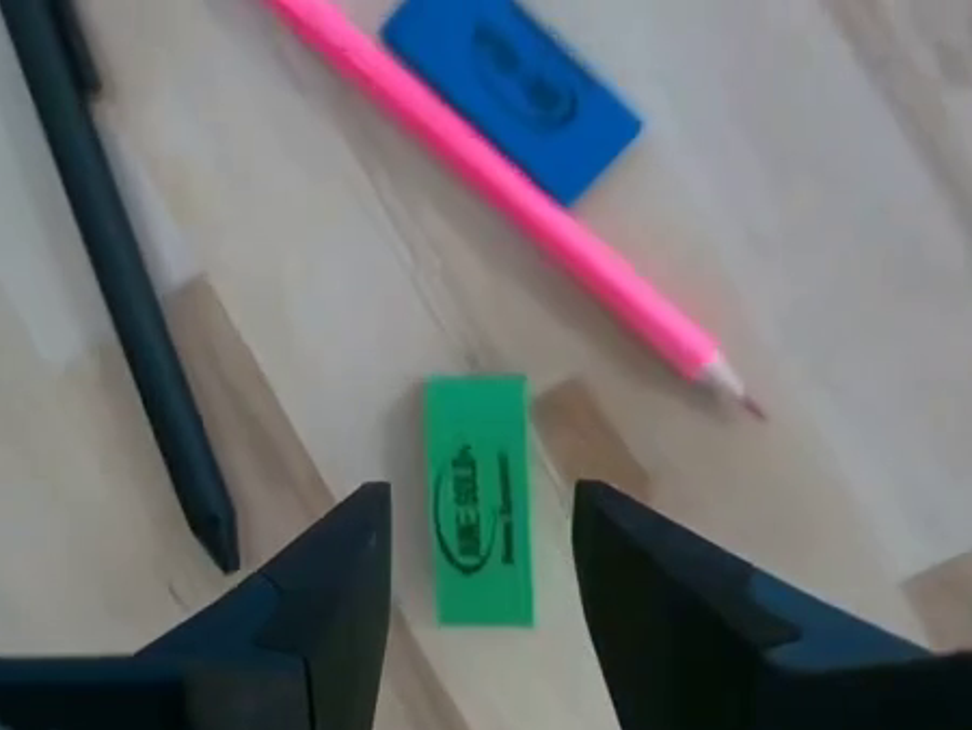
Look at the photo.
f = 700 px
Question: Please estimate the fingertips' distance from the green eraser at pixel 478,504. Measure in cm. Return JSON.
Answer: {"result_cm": 2.8}

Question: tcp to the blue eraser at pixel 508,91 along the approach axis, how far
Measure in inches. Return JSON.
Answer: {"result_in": 1.7}

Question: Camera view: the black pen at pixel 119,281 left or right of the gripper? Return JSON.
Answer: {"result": "left"}

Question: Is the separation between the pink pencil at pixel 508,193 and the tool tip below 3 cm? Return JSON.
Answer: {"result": false}

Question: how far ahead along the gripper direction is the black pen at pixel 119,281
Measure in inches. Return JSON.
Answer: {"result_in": 1.8}

